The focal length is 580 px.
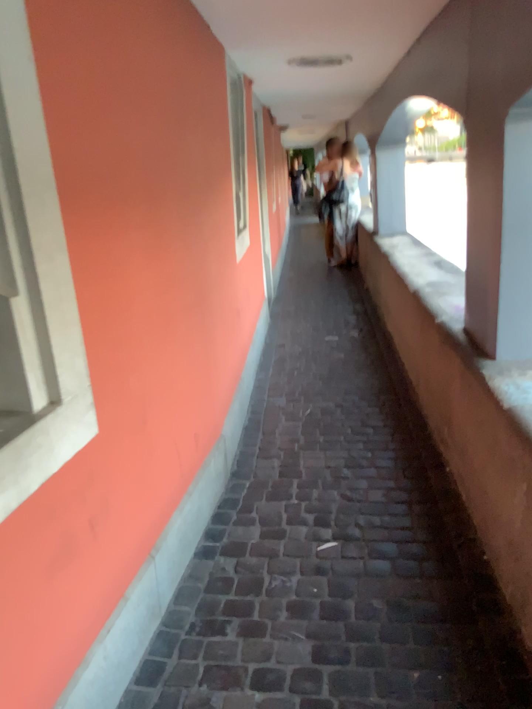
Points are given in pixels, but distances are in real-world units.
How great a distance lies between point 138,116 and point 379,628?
5.52 ft

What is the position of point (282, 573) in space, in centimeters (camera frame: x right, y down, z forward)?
(6, 78, 201)

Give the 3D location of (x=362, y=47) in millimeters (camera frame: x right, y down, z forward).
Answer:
(531, -1623, 3146)

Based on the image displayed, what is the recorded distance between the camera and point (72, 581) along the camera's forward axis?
54.1 inches

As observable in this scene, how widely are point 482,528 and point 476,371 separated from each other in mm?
549

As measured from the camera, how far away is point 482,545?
1.96 metres

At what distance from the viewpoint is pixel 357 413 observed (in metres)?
3.28

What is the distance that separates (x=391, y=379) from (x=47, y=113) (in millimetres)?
2906

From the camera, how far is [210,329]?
8.30ft

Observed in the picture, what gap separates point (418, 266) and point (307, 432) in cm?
177

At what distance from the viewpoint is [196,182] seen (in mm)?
2299

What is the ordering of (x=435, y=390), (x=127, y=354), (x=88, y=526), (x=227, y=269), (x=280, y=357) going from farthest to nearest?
(x=280, y=357), (x=227, y=269), (x=435, y=390), (x=127, y=354), (x=88, y=526)

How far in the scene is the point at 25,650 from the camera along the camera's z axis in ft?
3.96

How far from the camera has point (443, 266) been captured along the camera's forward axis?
13.4 ft

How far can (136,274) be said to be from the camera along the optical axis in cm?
173

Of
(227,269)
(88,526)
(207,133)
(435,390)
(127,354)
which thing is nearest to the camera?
(88,526)

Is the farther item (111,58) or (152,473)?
(152,473)

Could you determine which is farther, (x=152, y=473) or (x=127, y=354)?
(x=152, y=473)

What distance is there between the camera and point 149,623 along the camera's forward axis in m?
1.76

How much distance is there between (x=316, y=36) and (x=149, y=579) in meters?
2.55

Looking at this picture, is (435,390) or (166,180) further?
(435,390)

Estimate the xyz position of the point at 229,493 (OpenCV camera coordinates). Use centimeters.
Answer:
(-15, 64, 253)

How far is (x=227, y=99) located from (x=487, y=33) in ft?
5.55
